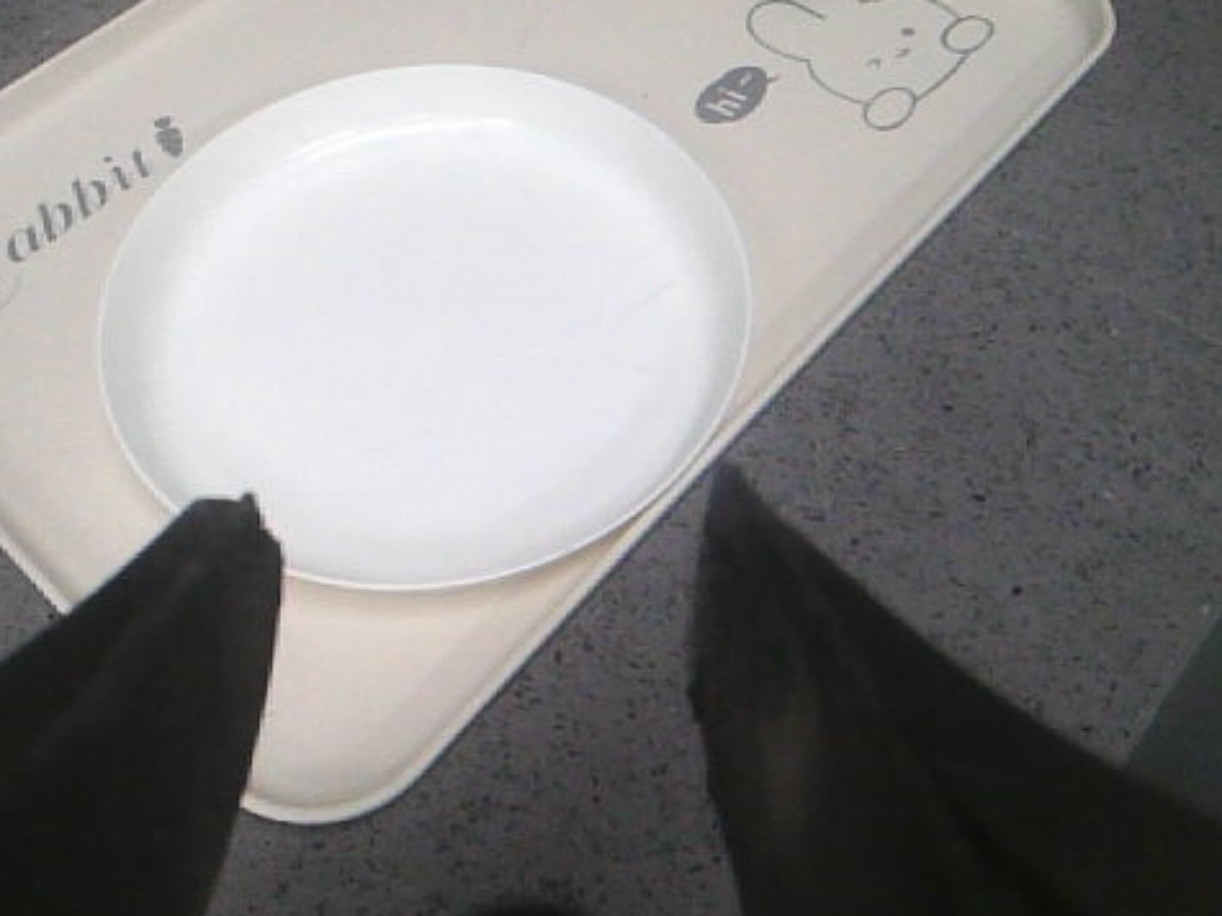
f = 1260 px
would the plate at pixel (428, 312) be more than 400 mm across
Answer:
No.
